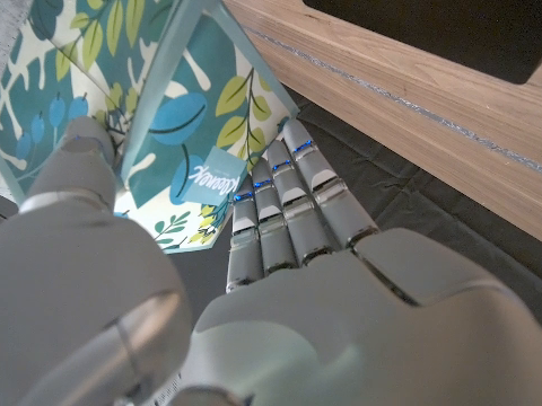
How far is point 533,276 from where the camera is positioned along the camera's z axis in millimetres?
480

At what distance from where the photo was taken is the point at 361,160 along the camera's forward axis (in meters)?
0.70

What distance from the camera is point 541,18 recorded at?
0.328ft

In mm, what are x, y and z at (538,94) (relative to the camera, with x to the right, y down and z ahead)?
(242, -91, 229)

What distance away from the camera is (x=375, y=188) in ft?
2.18

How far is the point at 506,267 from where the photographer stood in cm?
50.2

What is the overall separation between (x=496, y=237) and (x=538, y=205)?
0.521ft

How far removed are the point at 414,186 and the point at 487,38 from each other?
55.4cm

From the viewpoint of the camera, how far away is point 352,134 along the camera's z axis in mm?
726

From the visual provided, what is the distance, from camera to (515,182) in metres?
0.38

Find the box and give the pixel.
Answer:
[162, 107]

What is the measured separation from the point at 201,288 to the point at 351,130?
688 mm

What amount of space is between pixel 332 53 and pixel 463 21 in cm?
35.3

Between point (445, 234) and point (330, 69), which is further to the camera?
point (445, 234)

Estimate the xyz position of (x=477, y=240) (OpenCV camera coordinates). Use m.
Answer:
(0.439, 0.075, 0.534)

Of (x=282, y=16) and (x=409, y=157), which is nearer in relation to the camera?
(x=282, y=16)

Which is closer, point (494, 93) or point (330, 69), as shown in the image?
point (494, 93)

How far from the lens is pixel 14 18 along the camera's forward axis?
0.64 m
